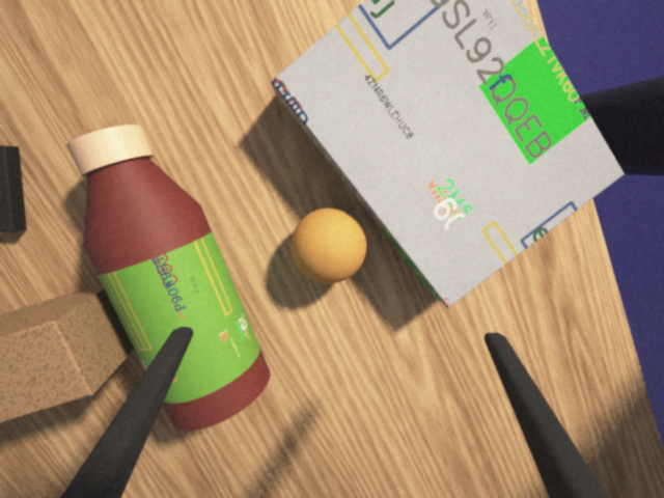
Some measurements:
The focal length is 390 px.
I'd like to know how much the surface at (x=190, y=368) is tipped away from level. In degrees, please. Around 6 degrees.
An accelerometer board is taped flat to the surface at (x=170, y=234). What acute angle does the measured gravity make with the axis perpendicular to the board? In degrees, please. Around 39 degrees.
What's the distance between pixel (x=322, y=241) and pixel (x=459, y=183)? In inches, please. Around 3 inches.
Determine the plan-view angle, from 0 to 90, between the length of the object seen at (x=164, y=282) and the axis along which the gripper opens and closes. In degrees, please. Around 71 degrees.
